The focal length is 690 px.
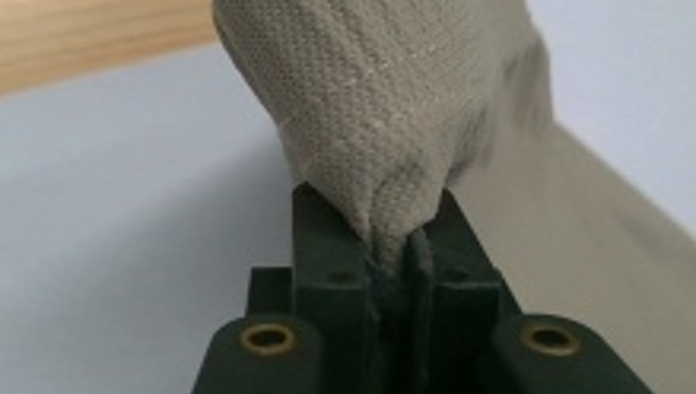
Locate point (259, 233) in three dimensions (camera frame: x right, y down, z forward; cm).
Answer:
(-2.1, 0.9, 16.1)

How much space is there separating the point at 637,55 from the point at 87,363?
21.0 centimetres

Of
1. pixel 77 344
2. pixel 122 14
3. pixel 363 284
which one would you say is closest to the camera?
pixel 363 284

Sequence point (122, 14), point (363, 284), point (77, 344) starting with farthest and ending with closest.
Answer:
point (122, 14) > point (77, 344) > point (363, 284)

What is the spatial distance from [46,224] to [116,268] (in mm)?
18

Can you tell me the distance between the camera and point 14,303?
0.133 m

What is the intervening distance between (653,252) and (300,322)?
0.162 meters

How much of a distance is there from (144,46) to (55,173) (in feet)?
0.204

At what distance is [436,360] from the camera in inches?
3.25

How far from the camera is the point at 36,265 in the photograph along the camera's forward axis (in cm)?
13.9

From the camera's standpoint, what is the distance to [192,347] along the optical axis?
0.142m

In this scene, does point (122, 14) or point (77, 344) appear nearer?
point (77, 344)

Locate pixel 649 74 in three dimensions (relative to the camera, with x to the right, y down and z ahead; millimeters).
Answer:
(104, -42, 249)

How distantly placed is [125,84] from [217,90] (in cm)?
2.3

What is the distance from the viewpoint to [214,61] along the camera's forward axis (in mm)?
180

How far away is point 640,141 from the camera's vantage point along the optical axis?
0.230m

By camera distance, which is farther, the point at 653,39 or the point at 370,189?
the point at 653,39

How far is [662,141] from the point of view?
0.235m

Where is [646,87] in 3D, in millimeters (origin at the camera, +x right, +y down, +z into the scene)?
(101, -37, 245)

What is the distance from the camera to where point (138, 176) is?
0.515 feet

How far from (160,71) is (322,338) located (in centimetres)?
11.3

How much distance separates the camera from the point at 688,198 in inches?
8.89

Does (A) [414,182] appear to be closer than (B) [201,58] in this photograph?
Yes
